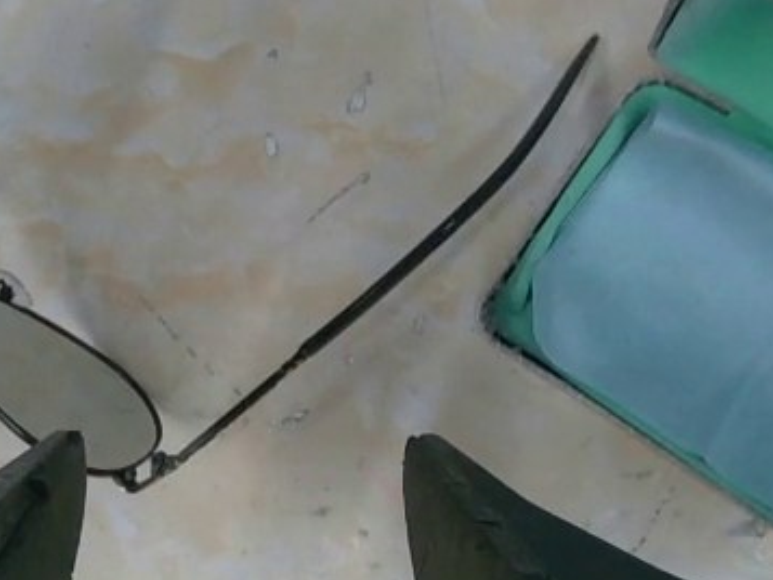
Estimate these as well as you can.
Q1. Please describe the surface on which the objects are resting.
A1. The objects are resting on a pale, worn surface with beige or light brown mottling and scattered scuff marks.

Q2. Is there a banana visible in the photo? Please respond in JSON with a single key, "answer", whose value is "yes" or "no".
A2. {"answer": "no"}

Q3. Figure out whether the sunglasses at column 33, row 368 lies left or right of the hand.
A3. left

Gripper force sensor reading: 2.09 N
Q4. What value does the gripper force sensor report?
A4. The gripper force sensor reports 2.09 N.

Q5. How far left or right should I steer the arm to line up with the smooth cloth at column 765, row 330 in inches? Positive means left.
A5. -4.3

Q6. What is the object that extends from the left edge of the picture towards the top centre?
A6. It is a pair of glasses with a thin dark frame, only partly in view.

